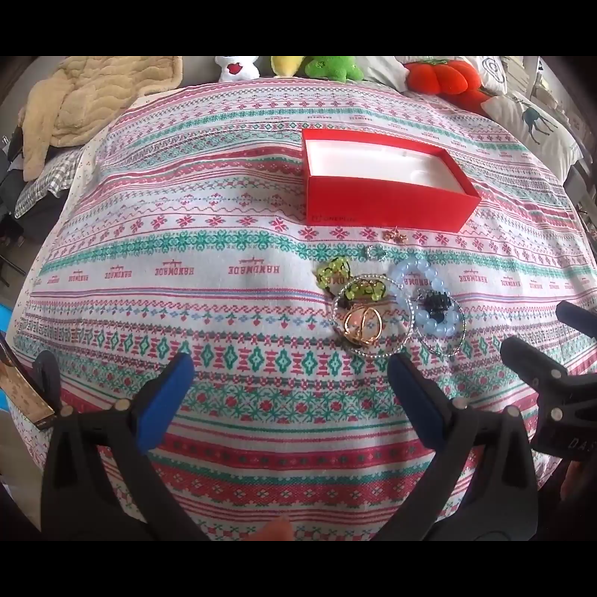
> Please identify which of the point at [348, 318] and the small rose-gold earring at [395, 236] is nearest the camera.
The point at [348, 318].
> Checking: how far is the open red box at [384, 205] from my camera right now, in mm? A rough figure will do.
180 millimeters.
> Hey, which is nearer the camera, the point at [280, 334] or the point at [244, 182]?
The point at [280, 334].
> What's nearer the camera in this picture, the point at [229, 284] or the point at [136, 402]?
The point at [136, 402].
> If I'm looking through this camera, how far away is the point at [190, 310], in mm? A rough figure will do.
165 millimeters.
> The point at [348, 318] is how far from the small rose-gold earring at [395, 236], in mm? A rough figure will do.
99 millimeters.
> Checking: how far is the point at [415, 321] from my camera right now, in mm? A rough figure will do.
159 millimeters.
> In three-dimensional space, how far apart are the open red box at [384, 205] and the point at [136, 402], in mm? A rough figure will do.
216 millimeters.
